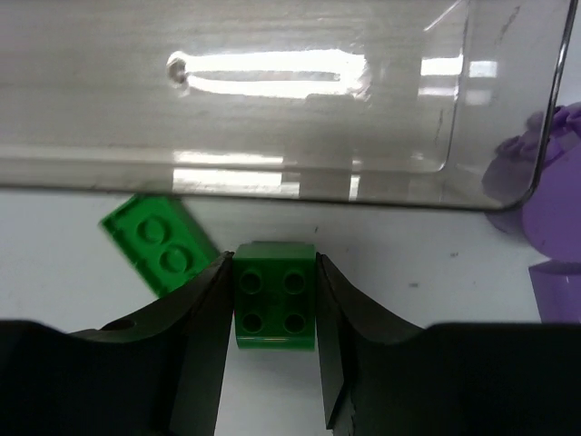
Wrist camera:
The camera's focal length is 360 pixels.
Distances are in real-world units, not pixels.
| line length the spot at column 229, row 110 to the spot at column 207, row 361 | 9.9 cm |
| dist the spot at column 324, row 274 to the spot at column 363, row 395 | 6.0 cm |
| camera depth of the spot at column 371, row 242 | 15.9 cm |
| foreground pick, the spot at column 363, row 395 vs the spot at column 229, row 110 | the spot at column 363, row 395 |
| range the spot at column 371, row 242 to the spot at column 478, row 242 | 4.7 cm |
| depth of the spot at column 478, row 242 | 15.5 cm |
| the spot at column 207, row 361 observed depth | 9.4 cm |
